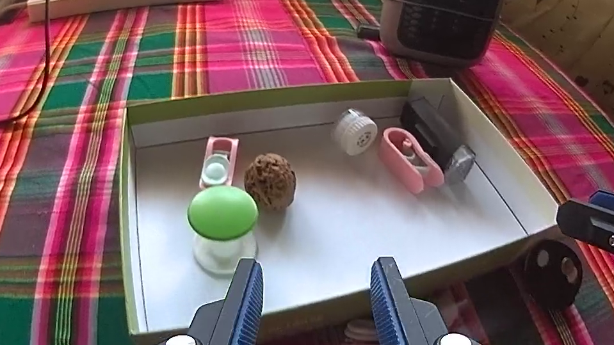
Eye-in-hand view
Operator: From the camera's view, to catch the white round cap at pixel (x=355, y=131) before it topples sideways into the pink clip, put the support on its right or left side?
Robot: left
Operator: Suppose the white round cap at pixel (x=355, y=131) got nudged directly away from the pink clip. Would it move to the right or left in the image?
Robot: right
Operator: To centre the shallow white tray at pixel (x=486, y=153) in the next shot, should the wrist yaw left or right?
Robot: right
